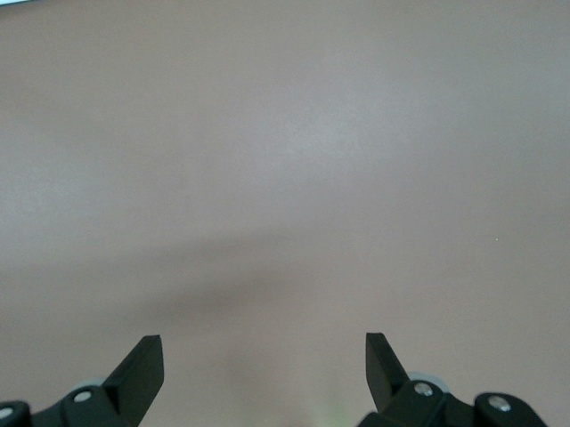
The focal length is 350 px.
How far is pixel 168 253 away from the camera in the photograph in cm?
67.3

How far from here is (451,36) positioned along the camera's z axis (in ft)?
2.075

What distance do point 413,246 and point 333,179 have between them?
0.207 metres

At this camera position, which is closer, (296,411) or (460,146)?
(460,146)

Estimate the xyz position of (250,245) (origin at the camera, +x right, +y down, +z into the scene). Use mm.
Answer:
(-71, 59, 672)

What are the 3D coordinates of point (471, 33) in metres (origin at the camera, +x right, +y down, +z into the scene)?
(0.341, -0.337, 0.632)

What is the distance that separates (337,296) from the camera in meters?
0.684

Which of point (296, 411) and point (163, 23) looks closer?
point (163, 23)

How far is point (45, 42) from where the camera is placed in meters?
0.629

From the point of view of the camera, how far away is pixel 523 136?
653mm

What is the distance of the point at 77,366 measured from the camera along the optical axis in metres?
0.695

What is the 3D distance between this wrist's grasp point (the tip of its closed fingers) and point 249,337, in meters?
0.564

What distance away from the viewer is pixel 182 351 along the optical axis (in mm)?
694

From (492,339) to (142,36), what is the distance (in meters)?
0.903

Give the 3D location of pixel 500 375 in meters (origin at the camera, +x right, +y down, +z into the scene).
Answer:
(0.439, 0.333, 0.704)

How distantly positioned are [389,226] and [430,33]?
367 mm

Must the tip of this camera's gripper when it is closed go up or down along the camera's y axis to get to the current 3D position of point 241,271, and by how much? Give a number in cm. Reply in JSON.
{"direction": "down", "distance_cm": 5.2}

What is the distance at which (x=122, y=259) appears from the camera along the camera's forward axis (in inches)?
26.51

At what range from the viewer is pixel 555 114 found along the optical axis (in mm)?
648

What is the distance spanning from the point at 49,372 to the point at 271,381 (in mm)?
452

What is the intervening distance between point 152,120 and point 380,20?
1.515ft

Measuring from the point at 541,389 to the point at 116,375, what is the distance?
88.4cm

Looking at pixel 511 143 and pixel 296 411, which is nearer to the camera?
pixel 511 143

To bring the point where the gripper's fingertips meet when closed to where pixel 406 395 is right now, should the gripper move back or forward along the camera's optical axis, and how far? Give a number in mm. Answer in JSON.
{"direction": "back", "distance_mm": 57}

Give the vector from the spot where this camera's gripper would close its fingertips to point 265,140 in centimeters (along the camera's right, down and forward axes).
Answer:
(-3.0, -19.9, 48.7)
